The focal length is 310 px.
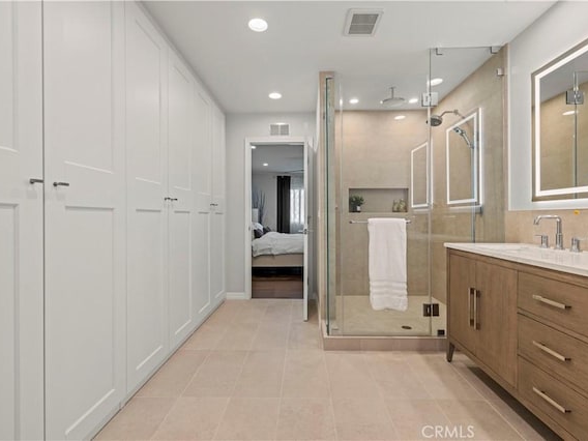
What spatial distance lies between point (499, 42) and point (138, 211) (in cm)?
299

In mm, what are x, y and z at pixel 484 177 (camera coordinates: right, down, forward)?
(1651, -371, 2656)

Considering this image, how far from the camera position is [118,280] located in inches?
68.0

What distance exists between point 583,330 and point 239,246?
11.7 ft

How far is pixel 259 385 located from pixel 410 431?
0.92 meters

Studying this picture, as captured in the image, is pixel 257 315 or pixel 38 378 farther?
pixel 257 315

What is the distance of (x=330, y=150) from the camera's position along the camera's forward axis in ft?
9.05

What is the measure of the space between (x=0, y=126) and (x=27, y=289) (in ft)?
1.85

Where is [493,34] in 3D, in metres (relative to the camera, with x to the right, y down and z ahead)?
(1.52, -1.42, 2.35)

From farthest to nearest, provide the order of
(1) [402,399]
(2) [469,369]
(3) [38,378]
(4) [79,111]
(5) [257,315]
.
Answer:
(5) [257,315] > (2) [469,369] > (1) [402,399] > (4) [79,111] > (3) [38,378]

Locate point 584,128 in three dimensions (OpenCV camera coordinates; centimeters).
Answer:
(173, -55, 182)

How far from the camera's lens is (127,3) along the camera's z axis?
1.82 meters

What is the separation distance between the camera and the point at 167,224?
7.71 ft

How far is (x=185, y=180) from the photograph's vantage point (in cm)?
274

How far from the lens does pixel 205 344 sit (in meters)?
2.67

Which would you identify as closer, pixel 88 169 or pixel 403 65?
pixel 88 169

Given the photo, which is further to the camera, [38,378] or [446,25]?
[446,25]

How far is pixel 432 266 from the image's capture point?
267cm

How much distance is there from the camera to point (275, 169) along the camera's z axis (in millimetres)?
8475

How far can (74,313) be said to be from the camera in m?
1.39

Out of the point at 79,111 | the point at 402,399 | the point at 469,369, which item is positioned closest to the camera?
the point at 79,111

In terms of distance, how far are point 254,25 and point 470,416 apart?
9.07 ft

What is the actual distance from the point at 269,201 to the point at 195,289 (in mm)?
6124
